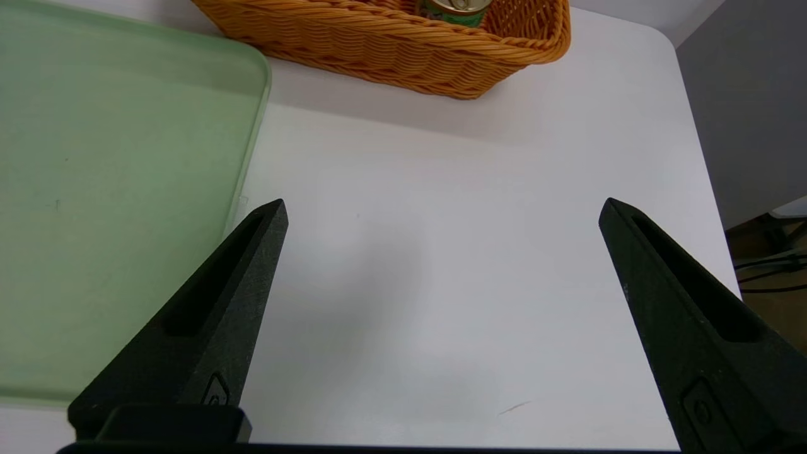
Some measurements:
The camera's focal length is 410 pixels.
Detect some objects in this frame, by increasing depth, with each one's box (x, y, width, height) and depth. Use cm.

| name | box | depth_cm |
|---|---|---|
| green tray | [0, 0, 270, 404] | 28.1 |
| brown wicker basket | [194, 0, 377, 99] | 28.9 |

